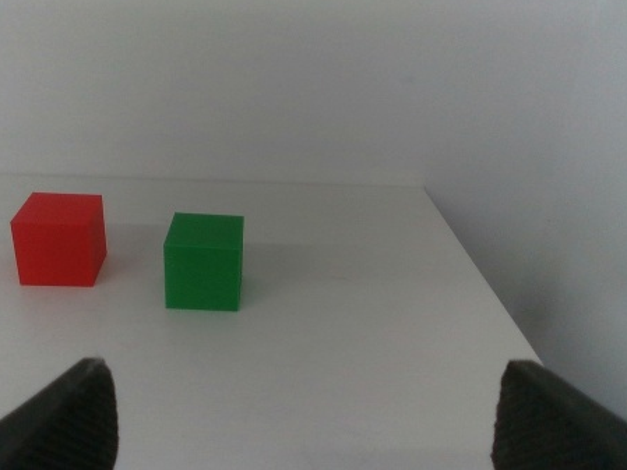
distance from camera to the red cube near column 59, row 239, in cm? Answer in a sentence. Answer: The red cube near column 59, row 239 has a depth from the camera of 43.0 centimeters.
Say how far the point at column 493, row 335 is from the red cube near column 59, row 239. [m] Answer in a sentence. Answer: distance from the point at column 493, row 335 to the red cube near column 59, row 239 is roughly 0.311 meters
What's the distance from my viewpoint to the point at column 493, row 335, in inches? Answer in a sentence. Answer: The point at column 493, row 335 has a depth from the camera of 17.9 inches.
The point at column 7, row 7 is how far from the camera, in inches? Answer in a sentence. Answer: The point at column 7, row 7 is at a depth of 21.2 inches.
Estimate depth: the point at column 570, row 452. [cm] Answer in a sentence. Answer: The estimated depth of the point at column 570, row 452 from the camera is 9.5 centimeters.
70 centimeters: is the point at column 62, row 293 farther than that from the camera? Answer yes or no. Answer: no
